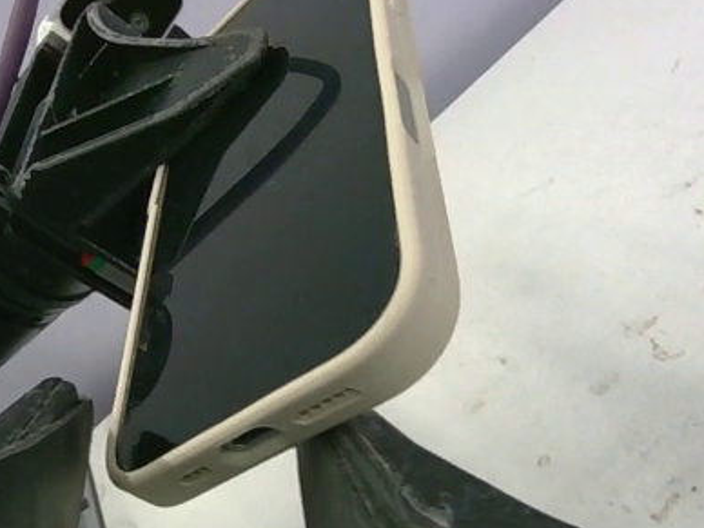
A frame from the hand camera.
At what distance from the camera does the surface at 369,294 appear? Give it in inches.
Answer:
4in
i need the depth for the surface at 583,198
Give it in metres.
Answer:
0.53m
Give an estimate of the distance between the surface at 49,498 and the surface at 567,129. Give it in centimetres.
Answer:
54cm
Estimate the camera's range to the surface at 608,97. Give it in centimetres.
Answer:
60cm
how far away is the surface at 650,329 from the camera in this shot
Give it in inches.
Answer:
17in
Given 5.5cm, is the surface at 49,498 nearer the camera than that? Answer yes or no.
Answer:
no
